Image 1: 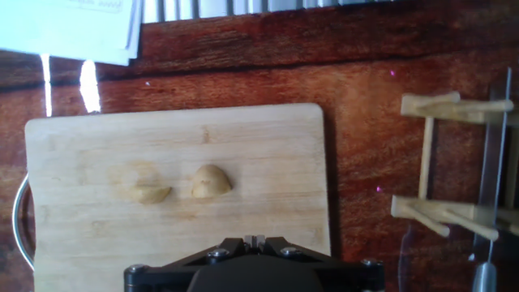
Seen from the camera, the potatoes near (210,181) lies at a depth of 15.1 in.
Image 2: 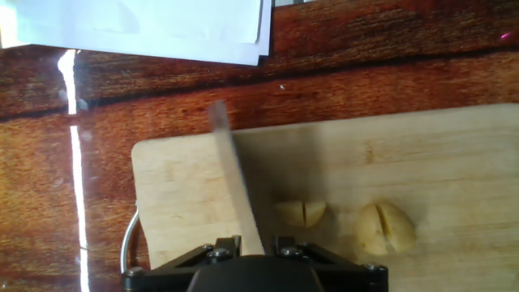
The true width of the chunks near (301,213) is 0.9 in.
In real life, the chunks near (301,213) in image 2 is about 1.5 in long.
